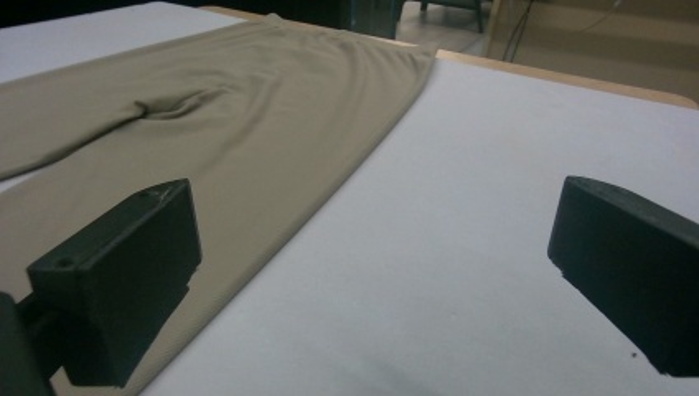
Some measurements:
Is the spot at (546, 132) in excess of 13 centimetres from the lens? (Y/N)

Y

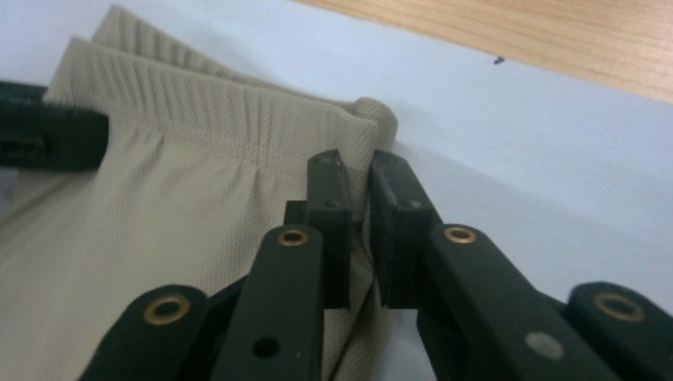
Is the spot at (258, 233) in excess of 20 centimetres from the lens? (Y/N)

N

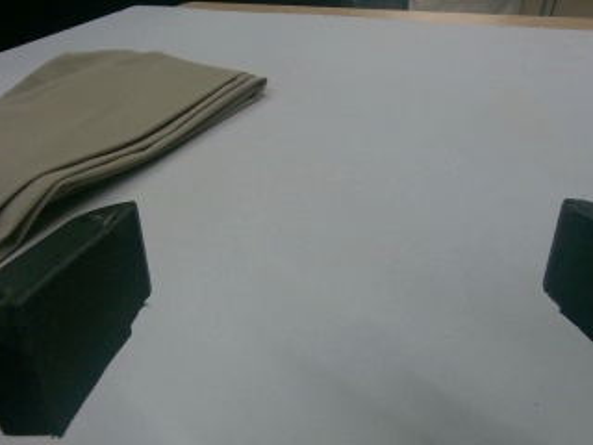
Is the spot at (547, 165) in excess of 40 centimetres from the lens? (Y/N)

N

